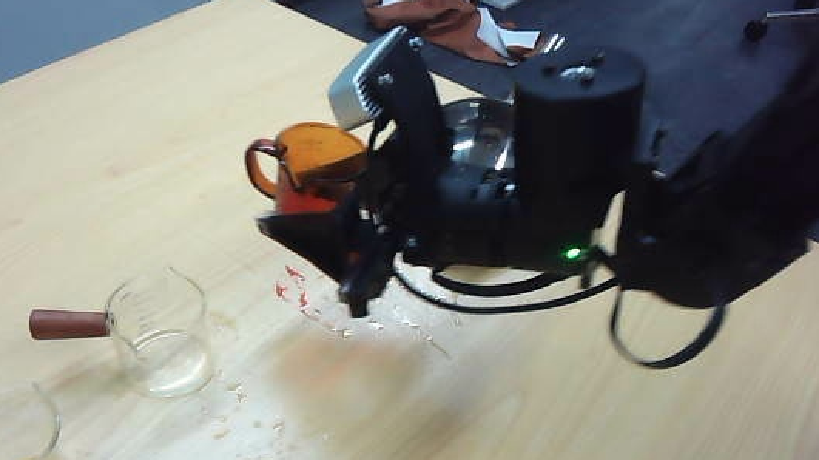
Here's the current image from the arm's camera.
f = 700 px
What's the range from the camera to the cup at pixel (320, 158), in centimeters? Somewhere near 41 cm.
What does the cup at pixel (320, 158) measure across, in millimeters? 55 mm
